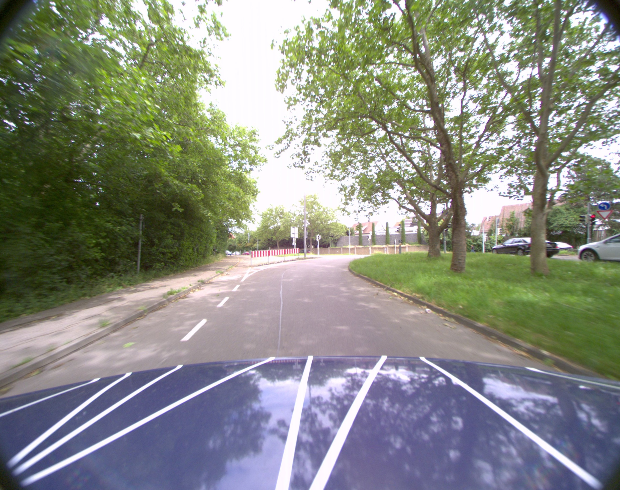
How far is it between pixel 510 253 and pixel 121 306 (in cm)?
1948

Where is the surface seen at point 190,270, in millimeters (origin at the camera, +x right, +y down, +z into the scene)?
(-7829, 1468, 14187)

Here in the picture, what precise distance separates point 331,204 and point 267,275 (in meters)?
37.9

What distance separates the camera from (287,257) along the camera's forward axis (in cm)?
2930

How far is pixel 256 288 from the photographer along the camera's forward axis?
853cm

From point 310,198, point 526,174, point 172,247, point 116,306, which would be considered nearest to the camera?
point 116,306

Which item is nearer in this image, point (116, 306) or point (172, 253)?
point (116, 306)

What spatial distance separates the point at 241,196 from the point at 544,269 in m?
13.5

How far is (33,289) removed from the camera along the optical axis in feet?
20.3

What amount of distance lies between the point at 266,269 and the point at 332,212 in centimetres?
3011

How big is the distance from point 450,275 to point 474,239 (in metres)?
40.9

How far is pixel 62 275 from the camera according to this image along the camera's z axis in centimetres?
616

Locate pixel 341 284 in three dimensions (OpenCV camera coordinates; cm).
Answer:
(119, 146, 850)

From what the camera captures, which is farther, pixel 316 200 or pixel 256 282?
pixel 316 200

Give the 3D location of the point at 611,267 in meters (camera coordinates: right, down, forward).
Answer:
(10.59, 0.72, 7.67)

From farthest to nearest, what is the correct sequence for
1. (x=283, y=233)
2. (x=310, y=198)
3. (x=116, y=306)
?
(x=283, y=233)
(x=310, y=198)
(x=116, y=306)

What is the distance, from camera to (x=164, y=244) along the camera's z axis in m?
10.5

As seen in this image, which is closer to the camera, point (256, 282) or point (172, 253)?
point (256, 282)

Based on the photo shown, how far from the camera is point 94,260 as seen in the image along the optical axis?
6.60m

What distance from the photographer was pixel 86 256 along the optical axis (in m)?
6.57

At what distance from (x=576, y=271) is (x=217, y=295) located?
12.5 metres

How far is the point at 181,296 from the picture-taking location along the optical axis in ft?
22.8

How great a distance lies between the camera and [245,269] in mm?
16334
